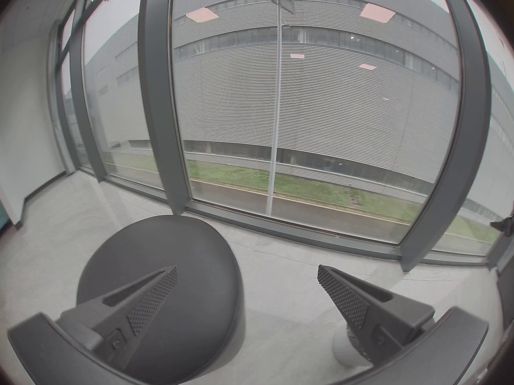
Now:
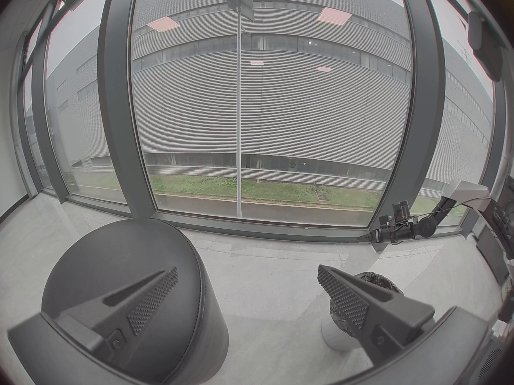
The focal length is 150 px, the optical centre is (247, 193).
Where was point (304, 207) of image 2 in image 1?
[334, 209]
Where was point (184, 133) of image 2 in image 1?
[221, 123]
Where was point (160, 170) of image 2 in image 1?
[195, 157]
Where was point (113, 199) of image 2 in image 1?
[150, 183]
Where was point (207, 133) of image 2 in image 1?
[244, 125]
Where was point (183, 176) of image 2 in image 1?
[217, 165]
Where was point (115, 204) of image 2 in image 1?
[151, 189]
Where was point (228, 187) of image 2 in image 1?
[260, 180]
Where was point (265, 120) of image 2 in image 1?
[304, 116]
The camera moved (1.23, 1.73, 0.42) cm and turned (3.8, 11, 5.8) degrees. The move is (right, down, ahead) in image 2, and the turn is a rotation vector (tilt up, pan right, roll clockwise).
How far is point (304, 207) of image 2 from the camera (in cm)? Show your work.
Same point in image 1: (334, 209)
Lens distortion: too large to triangulate
Depth: about 78.7 cm
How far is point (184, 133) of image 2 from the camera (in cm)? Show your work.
Same point in image 1: (221, 123)
Lens distortion: too large to triangulate
Depth: about 65.6 cm
